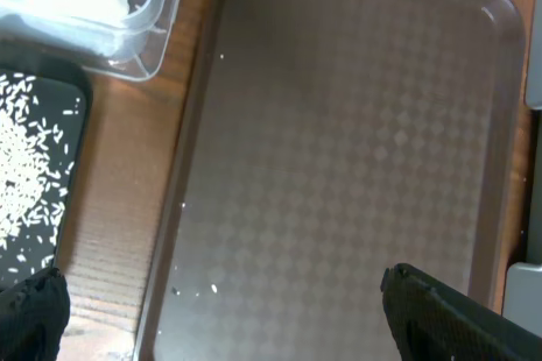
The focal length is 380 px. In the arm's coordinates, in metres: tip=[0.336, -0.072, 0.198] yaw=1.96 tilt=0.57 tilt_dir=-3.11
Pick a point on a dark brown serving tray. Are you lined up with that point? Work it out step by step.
Dark brown serving tray: at (343, 161)
Spot straight below the gripper: (163, 215)
Gap right in the image: about 0.153 m
Gap up in the image: about 0.045 m
Image right, in the arm's axes = (cos(yaw), sin(yaw)) = (cos(1.96), sin(1.96)) = (-0.379, 0.925)
Image up, in the arm's axes = (-sin(yaw), cos(yaw)) = (-0.925, -0.379)
Move = gap right * image right + gap up * image up = 0.153 * (-0.379, 0.925) + 0.045 * (-0.925, -0.379) = (-0.100, 0.124) m
Goal = tip + move = (0.336, -0.072) + (-0.100, 0.124) = (0.236, 0.052) m
Distance to move = sqrt((-0.100)^2 + 0.124^2) = 0.159 m
Lined up (within 0.02 m)? 0.159 >= 0.02, so no
